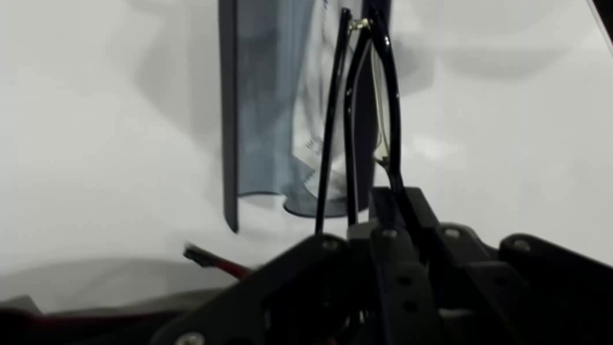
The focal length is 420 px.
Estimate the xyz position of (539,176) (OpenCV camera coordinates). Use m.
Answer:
(0.153, 0.003, 0.275)

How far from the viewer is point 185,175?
283mm

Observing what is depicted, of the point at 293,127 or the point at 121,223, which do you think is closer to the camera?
the point at 293,127

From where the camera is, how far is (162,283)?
31.3 centimetres

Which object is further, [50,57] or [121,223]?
[121,223]

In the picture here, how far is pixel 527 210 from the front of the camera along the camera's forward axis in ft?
0.928

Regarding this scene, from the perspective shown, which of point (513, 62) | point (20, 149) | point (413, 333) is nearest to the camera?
point (413, 333)

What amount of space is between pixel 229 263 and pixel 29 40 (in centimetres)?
18.8

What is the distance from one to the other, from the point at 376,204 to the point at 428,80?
13.3cm

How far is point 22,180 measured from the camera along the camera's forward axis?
289 millimetres

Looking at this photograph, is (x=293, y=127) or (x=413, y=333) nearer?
(x=413, y=333)

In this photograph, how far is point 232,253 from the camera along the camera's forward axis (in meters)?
0.303

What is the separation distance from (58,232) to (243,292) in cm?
25.5

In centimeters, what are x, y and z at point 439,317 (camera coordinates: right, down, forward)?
(2.7, 3.0, 8.7)

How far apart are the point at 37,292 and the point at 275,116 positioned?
225mm

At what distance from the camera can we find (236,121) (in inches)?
9.86

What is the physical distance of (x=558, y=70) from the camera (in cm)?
25.3

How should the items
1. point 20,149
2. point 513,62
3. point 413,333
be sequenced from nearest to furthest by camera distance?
point 413,333 → point 513,62 → point 20,149

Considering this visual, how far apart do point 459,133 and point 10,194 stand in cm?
30.1

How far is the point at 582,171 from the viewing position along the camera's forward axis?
0.896ft

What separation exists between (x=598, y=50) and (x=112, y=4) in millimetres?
288

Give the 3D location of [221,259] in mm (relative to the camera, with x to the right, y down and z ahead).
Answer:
(-60, 62, 304)

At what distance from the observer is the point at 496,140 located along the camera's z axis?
0.268m
